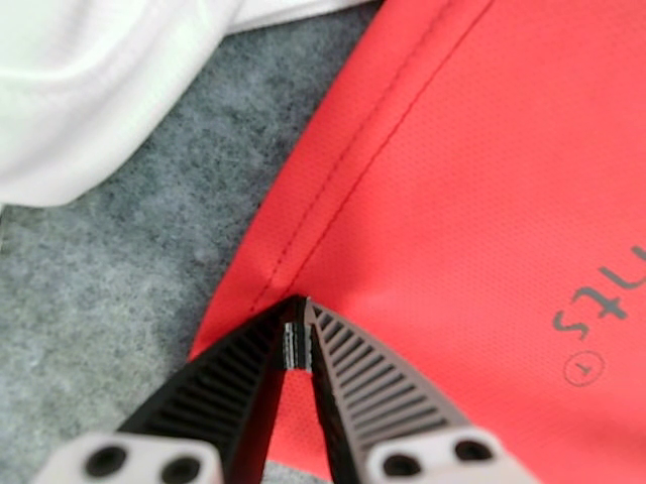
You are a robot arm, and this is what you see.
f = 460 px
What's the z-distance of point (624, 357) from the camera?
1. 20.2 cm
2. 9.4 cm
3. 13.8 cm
3

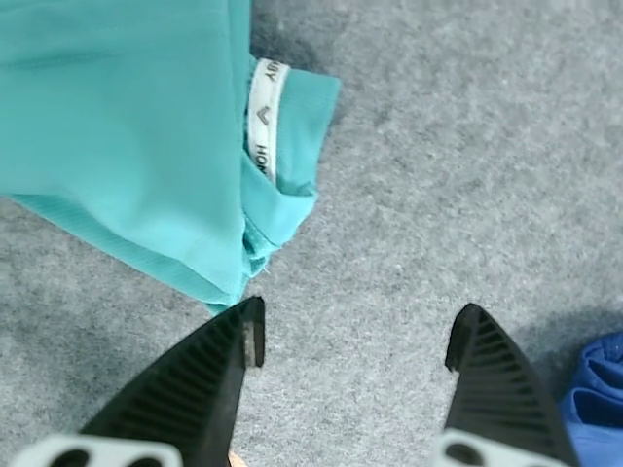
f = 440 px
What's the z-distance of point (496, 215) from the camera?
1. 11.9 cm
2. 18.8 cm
2

